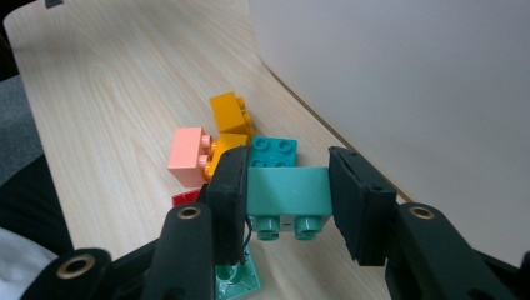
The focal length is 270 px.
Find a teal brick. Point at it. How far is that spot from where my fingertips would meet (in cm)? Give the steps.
Where the fingertips would meet: at (286, 165), depth ≈ 11.2 cm
Teal brick: at (289, 195), depth ≈ 8.5 cm
Ahead = object depth - fingertip depth = 8.5 - 11.2 = -2.7 cm
Right of the fingertips ≈ -0.1 cm
Down from the fingertips ≈ 0.8 cm
Distance = sqrt(ahead^2 + right^2 + down^2) = sqrt((-2.7)^2 + (-0.1)^2 + 0.8^2) = 2.8 cm
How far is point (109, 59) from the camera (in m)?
0.284
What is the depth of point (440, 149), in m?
0.119
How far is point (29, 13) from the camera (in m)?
0.350
